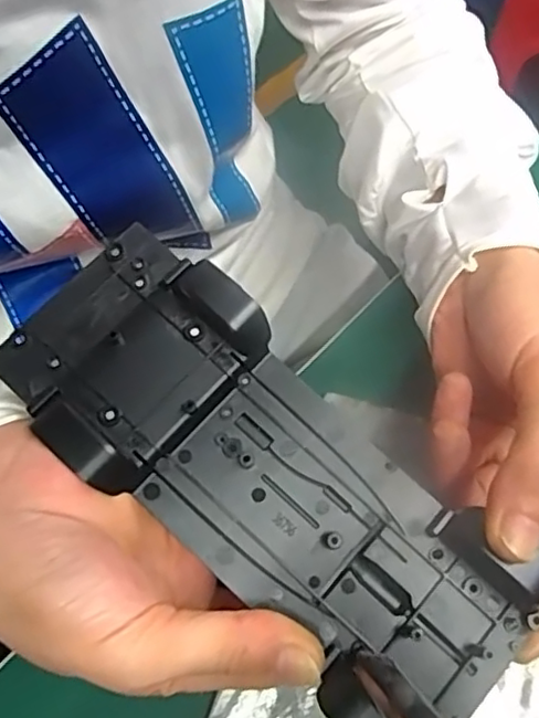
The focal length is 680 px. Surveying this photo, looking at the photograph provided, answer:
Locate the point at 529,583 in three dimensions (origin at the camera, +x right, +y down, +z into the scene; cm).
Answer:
(8.1, 7.0, 20.4)

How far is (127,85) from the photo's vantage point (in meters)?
0.266

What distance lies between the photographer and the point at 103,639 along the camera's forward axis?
19.0 cm

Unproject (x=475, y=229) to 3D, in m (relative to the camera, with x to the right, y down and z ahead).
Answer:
(0.081, -0.051, 0.263)

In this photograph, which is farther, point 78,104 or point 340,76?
point 340,76

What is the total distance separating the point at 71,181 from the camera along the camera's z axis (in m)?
0.275

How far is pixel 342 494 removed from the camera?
228 mm

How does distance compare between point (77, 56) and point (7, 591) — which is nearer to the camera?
point (7, 591)

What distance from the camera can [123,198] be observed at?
289 millimetres

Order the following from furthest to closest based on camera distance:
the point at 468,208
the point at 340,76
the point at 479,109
the point at 340,76
the point at 479,109
the point at 468,208

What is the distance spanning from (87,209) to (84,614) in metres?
0.164

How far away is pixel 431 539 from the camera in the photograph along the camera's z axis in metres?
0.223

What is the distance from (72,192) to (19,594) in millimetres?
158

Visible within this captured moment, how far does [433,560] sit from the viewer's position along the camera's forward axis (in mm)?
222

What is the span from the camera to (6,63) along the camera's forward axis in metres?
0.238

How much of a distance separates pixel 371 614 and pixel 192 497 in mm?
70

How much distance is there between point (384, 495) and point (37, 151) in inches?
7.12

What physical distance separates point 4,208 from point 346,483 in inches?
6.46

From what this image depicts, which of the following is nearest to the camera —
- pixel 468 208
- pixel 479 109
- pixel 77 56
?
pixel 77 56

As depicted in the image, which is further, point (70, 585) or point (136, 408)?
point (136, 408)

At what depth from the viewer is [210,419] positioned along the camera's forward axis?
0.768 feet

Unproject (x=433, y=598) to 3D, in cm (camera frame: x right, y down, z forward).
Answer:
(5.4, 7.9, 21.9)

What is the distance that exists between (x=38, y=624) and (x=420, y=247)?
20.5cm
